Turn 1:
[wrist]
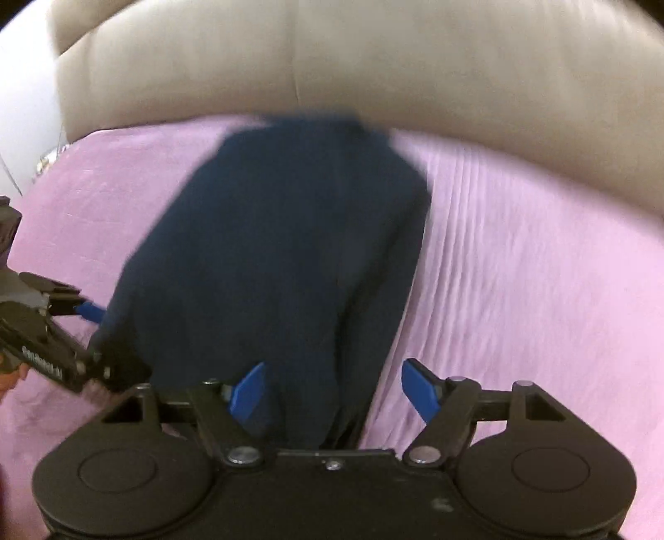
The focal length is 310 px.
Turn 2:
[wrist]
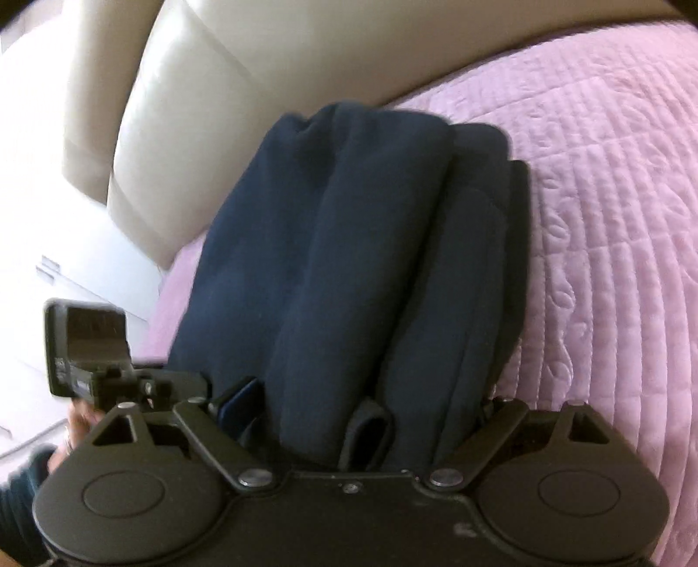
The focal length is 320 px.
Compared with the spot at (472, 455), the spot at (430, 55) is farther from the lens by 0.174 meters.
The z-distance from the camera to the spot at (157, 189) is 0.613 meters.
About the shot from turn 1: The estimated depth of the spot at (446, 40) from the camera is 0.306 meters.
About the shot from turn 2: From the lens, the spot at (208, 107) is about 0.392 meters away.
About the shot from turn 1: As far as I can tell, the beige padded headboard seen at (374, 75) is 0.382 meters from the camera.
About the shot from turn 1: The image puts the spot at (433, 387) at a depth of 0.095 meters.
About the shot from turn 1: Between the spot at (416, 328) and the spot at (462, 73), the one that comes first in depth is the spot at (416, 328).
